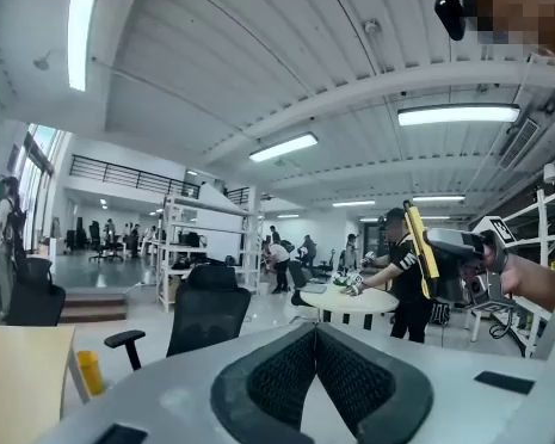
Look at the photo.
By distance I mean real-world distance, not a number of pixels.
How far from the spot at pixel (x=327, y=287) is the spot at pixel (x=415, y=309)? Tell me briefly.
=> roughly 1.05 m
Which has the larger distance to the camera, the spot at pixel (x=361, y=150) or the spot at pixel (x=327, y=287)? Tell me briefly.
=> The spot at pixel (x=361, y=150) is further away.
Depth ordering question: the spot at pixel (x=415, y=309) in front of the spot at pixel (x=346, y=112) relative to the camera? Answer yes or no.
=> Yes.
